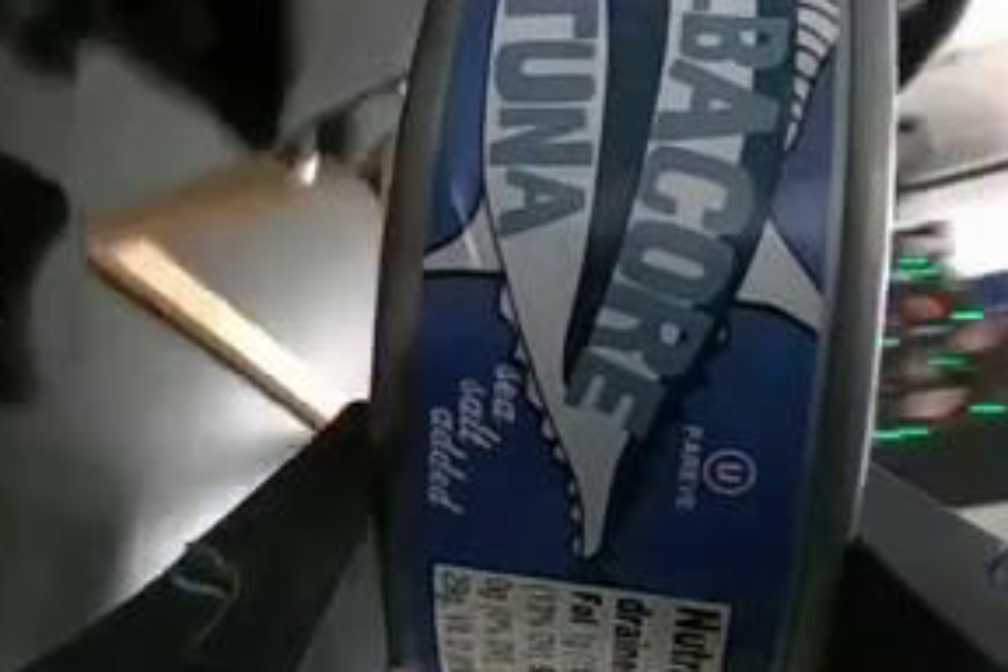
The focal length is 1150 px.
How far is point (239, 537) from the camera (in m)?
0.077
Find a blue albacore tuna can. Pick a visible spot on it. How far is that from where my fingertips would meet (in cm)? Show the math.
Where the fingertips would meet: at (583, 471), depth ≈ 10.9 cm
Blue albacore tuna can: at (638, 278), depth ≈ 7.9 cm
Forward = object depth - fingertip depth = 7.9 - 10.9 = -3.0 cm
Right of the fingertips ≈ 0.1 cm
Down from the fingertips ≈ -1.8 cm
Total distance = √(forward² + right² + down²) = √((-3.0)² + 0.1² + (-1.8)²) = 3.5 cm
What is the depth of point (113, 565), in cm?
46.1
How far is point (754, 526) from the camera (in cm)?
7.9
